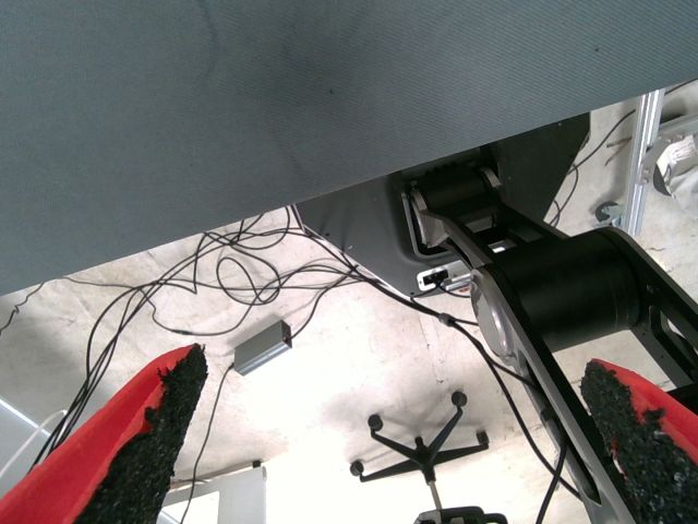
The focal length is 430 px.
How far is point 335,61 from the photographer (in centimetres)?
15.5

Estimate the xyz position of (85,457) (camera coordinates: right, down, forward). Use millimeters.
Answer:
(-40, 28, 61)

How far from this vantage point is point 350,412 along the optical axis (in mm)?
1827

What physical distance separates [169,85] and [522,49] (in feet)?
0.440

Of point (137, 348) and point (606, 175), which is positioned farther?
point (137, 348)

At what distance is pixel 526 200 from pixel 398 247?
29.2 cm

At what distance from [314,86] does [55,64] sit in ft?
0.285

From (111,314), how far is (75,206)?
1312 mm

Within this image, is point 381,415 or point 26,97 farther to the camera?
point 381,415

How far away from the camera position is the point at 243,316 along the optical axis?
139.9cm

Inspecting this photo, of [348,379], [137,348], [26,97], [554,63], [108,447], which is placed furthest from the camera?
[348,379]

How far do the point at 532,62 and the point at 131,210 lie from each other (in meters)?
0.174

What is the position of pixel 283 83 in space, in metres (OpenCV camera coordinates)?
(-0.027, -0.068, 0.156)

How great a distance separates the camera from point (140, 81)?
0.147 m

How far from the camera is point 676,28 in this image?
0.171 meters

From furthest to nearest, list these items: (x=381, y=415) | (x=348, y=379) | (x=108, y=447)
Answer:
1. (x=381, y=415)
2. (x=348, y=379)
3. (x=108, y=447)

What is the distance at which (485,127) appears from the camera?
18.1 centimetres

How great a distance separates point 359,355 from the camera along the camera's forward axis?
161.4cm

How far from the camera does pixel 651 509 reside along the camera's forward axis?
0.074 meters

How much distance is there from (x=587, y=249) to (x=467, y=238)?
7.67 inches

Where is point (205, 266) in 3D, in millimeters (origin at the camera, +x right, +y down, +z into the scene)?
(-448, 2, 1260)

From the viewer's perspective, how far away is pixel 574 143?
34.06 inches
